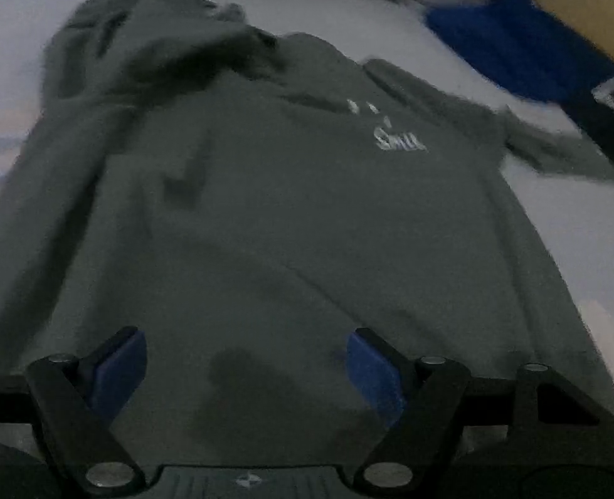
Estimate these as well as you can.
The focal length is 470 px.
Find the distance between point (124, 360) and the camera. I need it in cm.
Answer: 11.2 cm.
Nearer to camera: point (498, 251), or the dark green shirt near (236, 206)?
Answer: The dark green shirt near (236, 206).
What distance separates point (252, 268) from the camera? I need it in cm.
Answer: 21.5 cm.
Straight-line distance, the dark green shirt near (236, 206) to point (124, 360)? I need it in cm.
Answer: 14.2 cm.
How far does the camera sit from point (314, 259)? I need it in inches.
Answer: 9.3 in.
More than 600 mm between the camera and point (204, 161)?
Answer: No.
